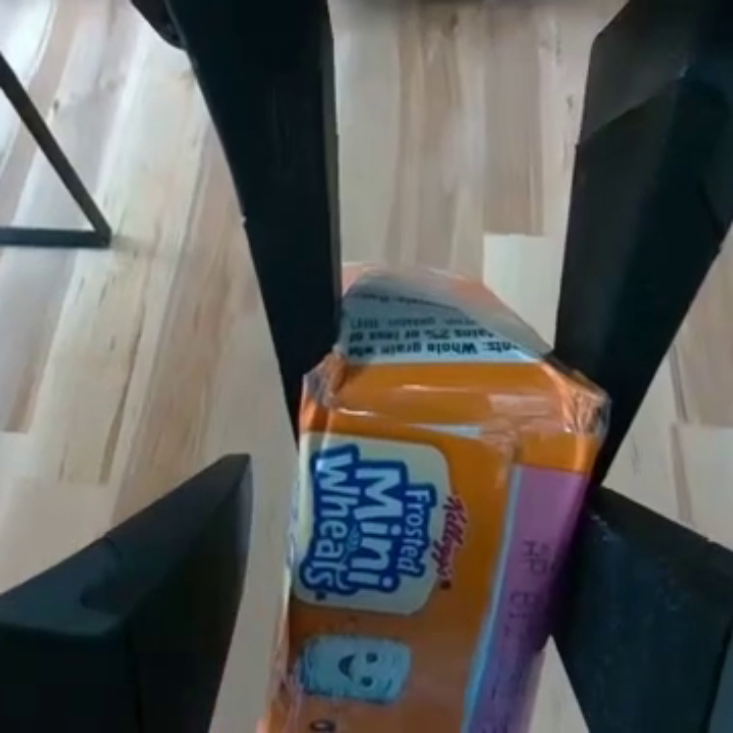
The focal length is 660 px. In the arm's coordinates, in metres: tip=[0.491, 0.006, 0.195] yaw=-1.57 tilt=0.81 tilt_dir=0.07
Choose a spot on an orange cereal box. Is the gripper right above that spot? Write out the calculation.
Orange cereal box: pixel (455, 426)
Where the gripper would land: (395, 486)
Gap right in the image ≈ 0.007 m
Gap up in the image ≈ -0.002 m
Image right, in the arm's axes = (cos(yaw), sin(yaw)) = (cos(-1.57), sin(-1.57)) = (0.001, -1.000)
Image up, in the arm's axes = (-sin(yaw), cos(yaw)) = (1.000, 0.001)
Move = gap right * image right + gap up * image up = 0.007 * (0.001, -1.000) + (-0.002) * (1.000, 0.001) = (-0.002, -0.007) m
Target = tip + move = (0.491, 0.006) + (-0.002, -0.007) = (0.489, -0.001) m
Distance to move = sqrt((-0.002)^2 + (-0.007)^2) = 0.007 m
Lined up (within 0.02 m)? 0.007 < 0.02, so yes
